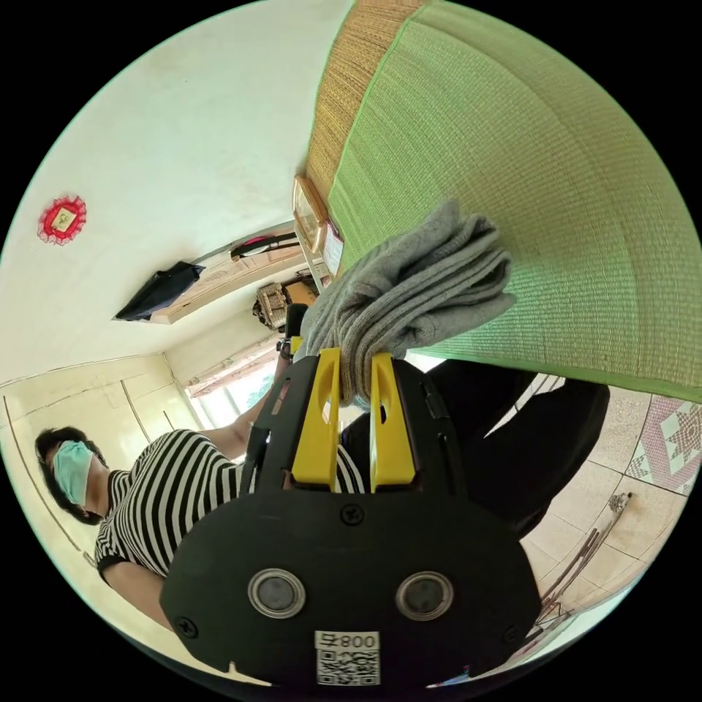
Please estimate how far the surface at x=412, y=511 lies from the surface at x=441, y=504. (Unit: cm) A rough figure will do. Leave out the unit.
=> 1
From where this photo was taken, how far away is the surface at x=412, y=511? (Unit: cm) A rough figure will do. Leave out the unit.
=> 5
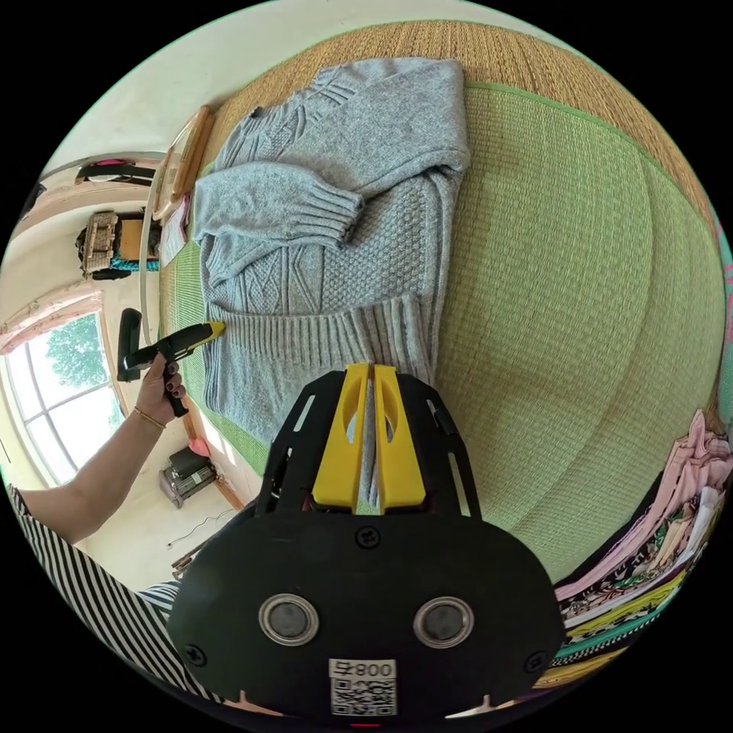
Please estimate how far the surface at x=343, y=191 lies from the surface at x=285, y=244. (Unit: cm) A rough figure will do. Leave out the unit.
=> 10
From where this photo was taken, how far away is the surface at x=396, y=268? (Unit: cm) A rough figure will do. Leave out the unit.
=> 19
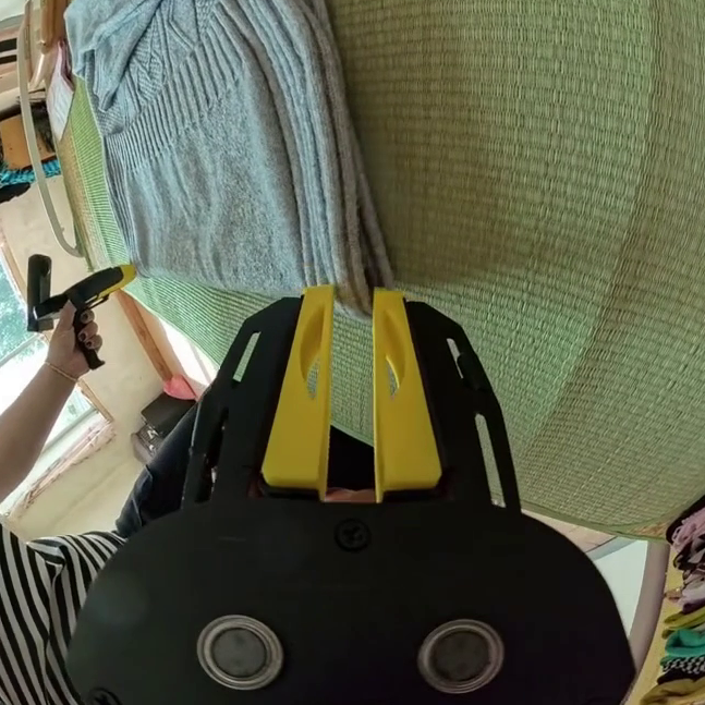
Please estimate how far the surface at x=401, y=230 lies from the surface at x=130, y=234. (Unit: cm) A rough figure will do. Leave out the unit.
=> 49
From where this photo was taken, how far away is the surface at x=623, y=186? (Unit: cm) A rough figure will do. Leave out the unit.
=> 10
